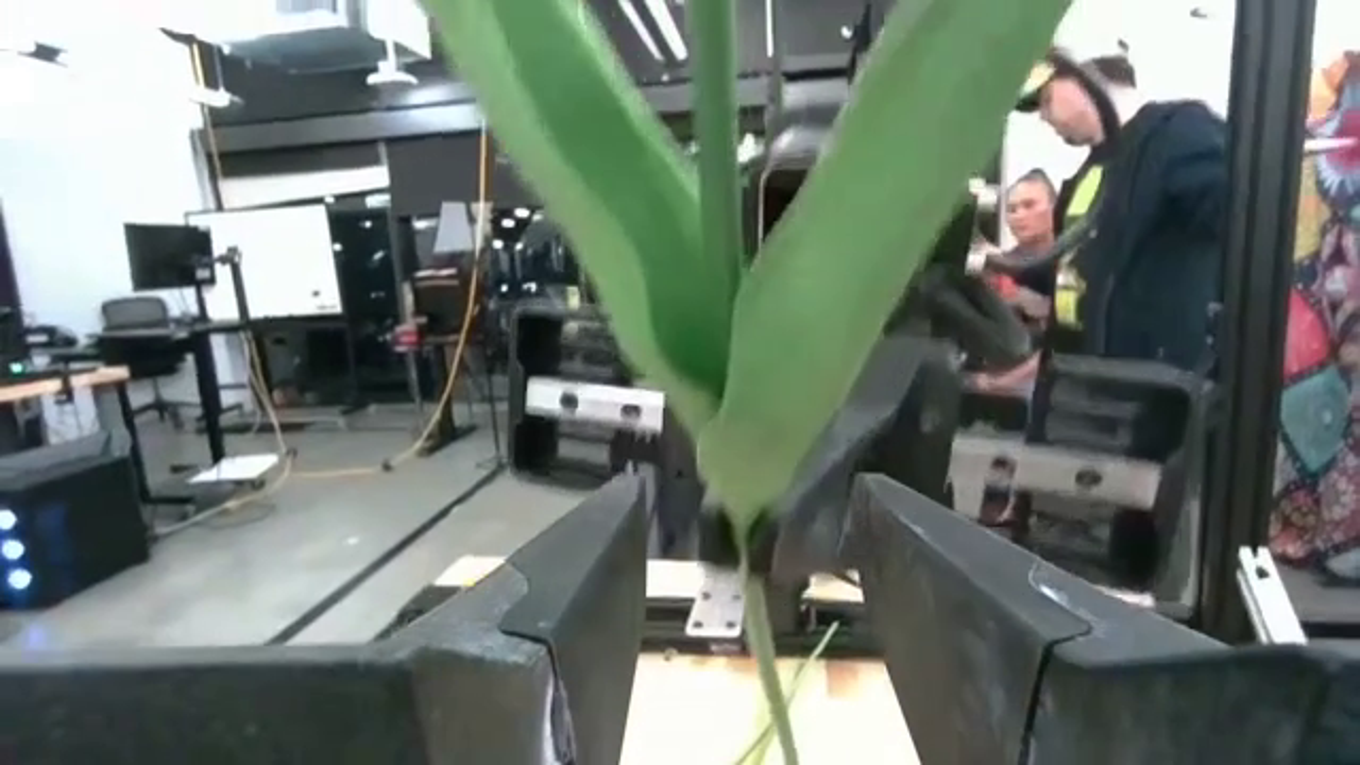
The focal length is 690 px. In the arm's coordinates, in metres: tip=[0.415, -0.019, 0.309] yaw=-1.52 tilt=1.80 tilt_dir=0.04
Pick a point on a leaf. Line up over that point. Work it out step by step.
Leaf: at (957, 52)
Going straight down, the gripper lands at: (750, 509)
Offset right in the image ≈ 0.016 m
Offset up in the image ≈ -0.042 m, after correcting for the viewing angle (in raw pixels, the point is above the landing spot)
Image right, in the arm's axes = (cos(yaw), sin(yaw)) = (cos(-1.52), sin(-1.52)) = (0.051, -0.999)
Image up, in the arm's axes = (-sin(yaw), cos(yaw)) = (0.999, 0.051)
Move = offset right × image right + offset up × image up = 0.016 × (0.051, -0.999) + (-0.042) × (0.999, 0.051) = (-0.041, -0.018) m
Goal = tip + move = (0.415, -0.019) + (-0.041, -0.018) = (0.374, -0.037) m
Distance to move = √((-0.041)² + (-0.018)²) = 0.045 m
Already lined up (within 0.02 m)? 0.045 ≥ 0.02, so no
